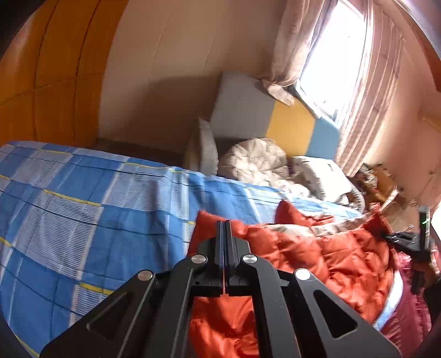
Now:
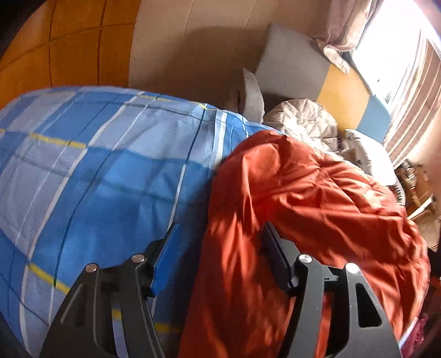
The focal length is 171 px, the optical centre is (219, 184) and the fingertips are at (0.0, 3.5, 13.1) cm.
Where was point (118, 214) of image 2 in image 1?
[138, 248]
